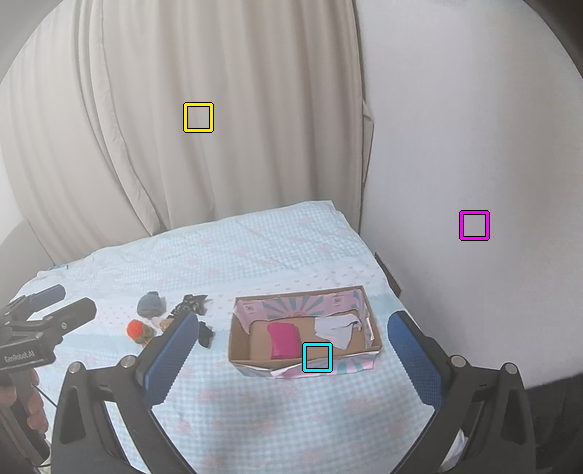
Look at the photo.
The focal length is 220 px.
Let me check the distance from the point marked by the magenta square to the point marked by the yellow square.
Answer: 98.0 cm
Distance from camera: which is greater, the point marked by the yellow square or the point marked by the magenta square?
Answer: the point marked by the yellow square
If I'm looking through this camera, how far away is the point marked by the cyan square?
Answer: 39.7 cm
